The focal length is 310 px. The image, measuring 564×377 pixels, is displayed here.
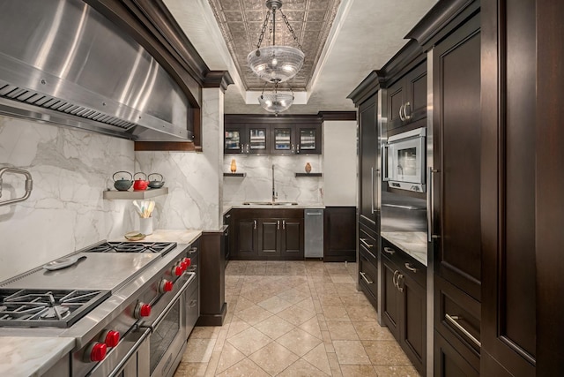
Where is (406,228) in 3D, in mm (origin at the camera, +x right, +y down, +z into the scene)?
(1265, 402, 3135)

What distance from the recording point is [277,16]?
264cm

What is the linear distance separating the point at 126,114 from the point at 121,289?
962mm

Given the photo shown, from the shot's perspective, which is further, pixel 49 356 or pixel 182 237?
pixel 182 237

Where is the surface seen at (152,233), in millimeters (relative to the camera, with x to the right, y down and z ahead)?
(-1231, 426, 2926)

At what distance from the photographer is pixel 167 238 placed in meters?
2.76

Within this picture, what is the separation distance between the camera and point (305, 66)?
3826 mm

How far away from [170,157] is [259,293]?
80.3 inches

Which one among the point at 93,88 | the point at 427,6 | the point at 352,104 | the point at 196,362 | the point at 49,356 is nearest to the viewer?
the point at 49,356

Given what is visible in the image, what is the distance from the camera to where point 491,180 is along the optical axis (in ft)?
3.25

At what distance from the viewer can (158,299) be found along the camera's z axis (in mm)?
1919

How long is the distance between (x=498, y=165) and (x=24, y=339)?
1.67 m

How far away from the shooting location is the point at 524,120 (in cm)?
85

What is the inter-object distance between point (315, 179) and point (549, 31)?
17.8 feet

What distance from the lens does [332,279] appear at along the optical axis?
4547 mm

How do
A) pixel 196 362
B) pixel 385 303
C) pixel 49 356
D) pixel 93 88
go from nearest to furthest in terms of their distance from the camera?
pixel 49 356 → pixel 93 88 → pixel 196 362 → pixel 385 303

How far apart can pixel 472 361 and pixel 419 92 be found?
1.81m

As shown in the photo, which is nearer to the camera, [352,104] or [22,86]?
[22,86]

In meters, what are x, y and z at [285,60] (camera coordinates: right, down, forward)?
(0.03, -0.89, 2.16)

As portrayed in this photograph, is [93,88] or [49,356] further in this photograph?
[93,88]

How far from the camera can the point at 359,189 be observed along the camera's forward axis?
13.0 ft

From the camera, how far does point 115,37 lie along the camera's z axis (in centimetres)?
171

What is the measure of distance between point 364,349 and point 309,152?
3733mm
